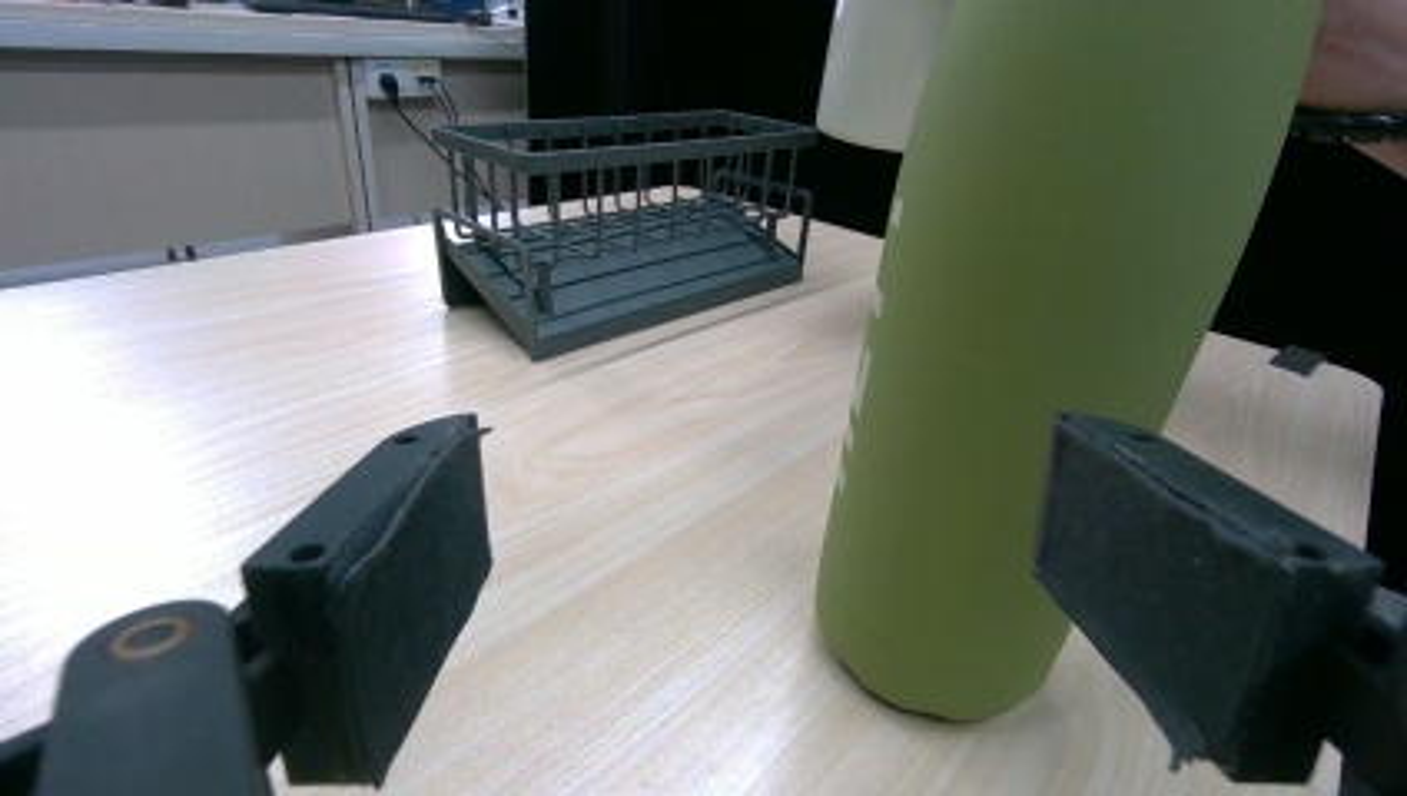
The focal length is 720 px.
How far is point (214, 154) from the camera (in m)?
1.410
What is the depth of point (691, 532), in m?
0.259
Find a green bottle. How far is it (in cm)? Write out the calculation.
Pixel: (1046, 333)
Edge pixels: (881, 274), (1181, 380)
Size in the image = √((1181 - 881)² + (380 - 274)²) = 318 px
Physical size ≈ 6.4 cm
Depth = focal length × physical size / size in the image = 720 × 6.4 / 318 = 14.5 cm
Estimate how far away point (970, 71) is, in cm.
13.2
